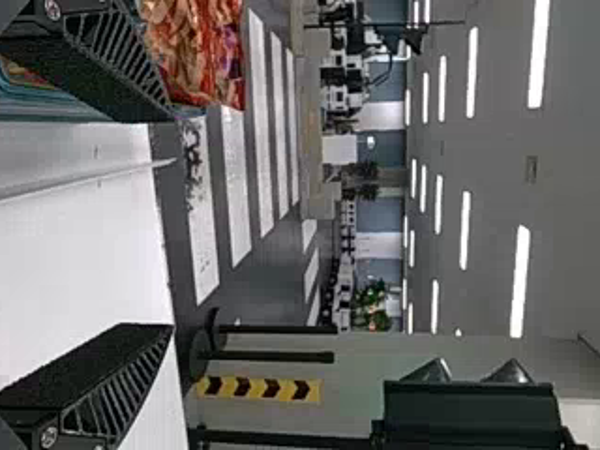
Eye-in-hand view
The spot at (557, 224) closer than 500 cm to the lens?
[A] No [B] Yes
B
Depth-wise, which is further back, the spot at (503, 240) or the spot at (392, 165)?
[A] the spot at (503, 240) [B] the spot at (392, 165)
B
What's the z-distance of the spot at (572, 387) from the camera?
[A] 1037 cm [B] 497 cm [C] 238 cm [D] 2163 cm
C
Depth of the spot at (282, 360) from the viewer?
[A] 127 cm [B] 65 cm [C] 247 cm [D] 34 cm
C
What's the z-distance of the spot at (317, 375) from the camera?
[A] 274 cm [B] 137 cm
A
Estimate the distance that separates the spot at (392, 165) and the spot at (317, 375).
[A] 121 cm [B] 550 cm [C] 258 cm [D] 1173 cm
D
